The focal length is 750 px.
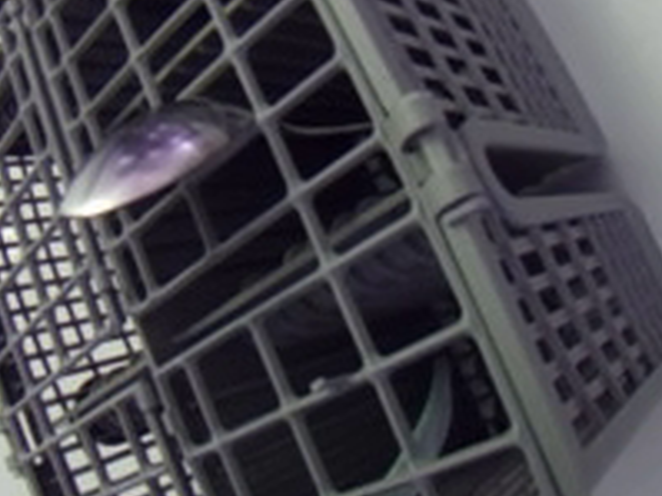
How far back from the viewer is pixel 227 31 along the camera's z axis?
0.13 metres

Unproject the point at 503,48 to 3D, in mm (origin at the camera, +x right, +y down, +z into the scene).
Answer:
(42, -49, 176)

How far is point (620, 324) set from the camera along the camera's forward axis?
0.503 feet

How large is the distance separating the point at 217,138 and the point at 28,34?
0.242 ft

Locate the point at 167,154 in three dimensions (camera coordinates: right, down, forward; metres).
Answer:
(-0.027, -0.016, 0.125)

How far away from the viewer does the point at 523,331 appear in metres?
0.11

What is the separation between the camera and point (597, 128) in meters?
0.20

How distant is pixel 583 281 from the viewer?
144 millimetres

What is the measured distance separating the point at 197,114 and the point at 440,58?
45 mm

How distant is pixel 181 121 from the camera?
128mm

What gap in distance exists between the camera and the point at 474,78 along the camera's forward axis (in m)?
0.15

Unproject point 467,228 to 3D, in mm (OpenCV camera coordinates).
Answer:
(19, -3, 107)

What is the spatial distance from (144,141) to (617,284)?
0.10 m

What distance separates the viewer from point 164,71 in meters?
0.14

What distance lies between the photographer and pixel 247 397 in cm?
15.0
